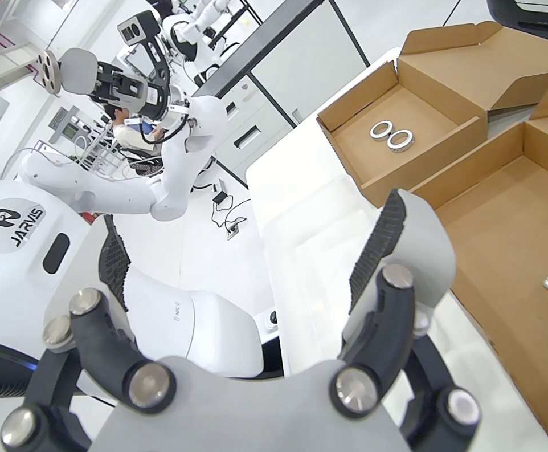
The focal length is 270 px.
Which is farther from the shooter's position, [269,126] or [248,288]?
[248,288]

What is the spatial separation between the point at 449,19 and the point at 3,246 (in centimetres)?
260.1

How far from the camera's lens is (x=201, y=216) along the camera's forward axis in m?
2.906

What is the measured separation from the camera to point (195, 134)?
517 millimetres

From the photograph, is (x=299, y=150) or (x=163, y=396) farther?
(x=299, y=150)

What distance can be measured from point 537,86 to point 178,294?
2.296 feet

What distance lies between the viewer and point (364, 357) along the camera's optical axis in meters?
0.064

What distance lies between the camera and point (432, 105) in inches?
22.09

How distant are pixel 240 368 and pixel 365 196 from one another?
406mm

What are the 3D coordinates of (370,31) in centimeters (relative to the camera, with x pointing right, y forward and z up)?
(87.3, 234.2, 177.1)

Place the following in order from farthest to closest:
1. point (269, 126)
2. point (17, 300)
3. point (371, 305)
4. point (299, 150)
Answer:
point (269, 126), point (299, 150), point (17, 300), point (371, 305)

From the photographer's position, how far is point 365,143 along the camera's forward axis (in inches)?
25.07

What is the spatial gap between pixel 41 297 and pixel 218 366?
1.010 ft

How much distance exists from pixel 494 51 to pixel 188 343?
34.95 inches

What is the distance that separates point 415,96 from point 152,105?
567mm

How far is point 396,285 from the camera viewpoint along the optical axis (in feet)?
0.248

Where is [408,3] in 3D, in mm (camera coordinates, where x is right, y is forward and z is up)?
(1155, 2163, 1902)

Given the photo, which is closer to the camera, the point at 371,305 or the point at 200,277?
the point at 371,305

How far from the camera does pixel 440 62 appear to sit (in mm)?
568

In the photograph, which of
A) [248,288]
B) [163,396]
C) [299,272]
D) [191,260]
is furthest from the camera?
[191,260]

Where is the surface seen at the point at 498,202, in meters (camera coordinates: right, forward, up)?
(0.328, 0.403, 0.033)

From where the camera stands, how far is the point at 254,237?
207.1 cm

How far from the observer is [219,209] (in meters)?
2.706
